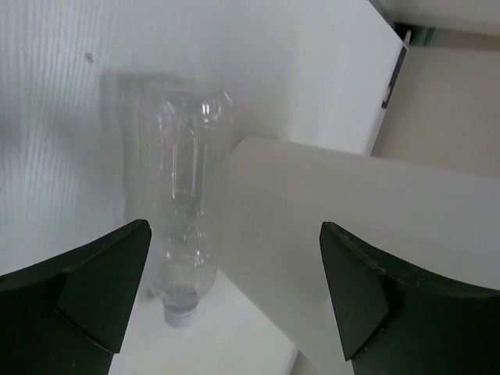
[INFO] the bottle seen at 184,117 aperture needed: 69 millimetres.
